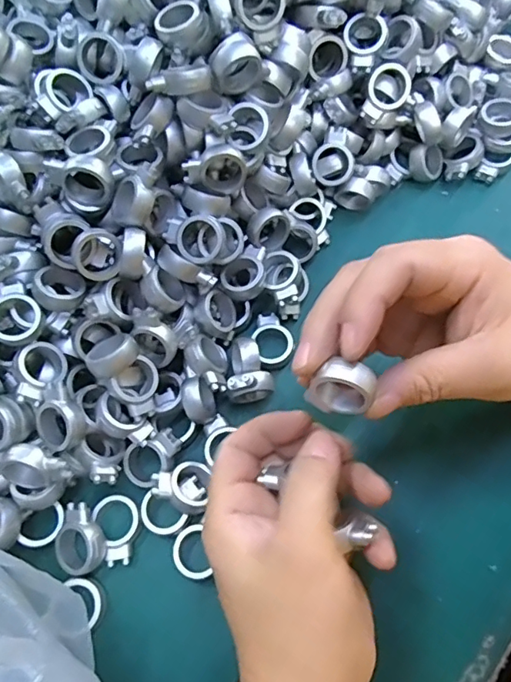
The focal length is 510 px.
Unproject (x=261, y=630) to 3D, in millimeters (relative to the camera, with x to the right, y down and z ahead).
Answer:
(2, 106, 186)

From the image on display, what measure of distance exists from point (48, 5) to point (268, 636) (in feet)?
1.15

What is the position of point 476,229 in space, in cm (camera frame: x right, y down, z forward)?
(14.8, -7.5, 34.0)

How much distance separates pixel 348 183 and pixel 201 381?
0.16 meters

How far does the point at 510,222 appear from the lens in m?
0.34

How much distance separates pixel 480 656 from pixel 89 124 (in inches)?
12.97

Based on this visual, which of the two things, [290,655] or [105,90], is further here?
[105,90]

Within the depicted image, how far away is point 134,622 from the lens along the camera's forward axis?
0.25 meters

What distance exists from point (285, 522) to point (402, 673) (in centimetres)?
11.4

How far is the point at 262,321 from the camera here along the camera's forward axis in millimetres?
307

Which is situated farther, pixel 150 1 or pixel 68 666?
pixel 150 1

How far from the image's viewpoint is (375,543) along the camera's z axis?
215mm

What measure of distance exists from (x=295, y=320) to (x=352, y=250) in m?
0.07

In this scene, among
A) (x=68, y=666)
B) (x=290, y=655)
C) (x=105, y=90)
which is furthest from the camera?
(x=105, y=90)

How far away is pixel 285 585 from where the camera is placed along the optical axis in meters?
0.18

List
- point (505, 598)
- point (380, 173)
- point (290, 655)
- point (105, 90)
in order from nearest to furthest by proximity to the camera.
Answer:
point (290, 655), point (505, 598), point (105, 90), point (380, 173)

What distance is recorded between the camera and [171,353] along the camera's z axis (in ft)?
0.90

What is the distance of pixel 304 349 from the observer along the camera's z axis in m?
0.20

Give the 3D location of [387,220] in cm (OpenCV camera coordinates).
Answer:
(8.9, -8.1, 34.3)

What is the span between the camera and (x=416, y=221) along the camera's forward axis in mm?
341

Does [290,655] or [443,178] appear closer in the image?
[290,655]

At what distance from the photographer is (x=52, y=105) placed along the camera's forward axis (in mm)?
270

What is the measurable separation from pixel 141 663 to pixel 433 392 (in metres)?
0.19
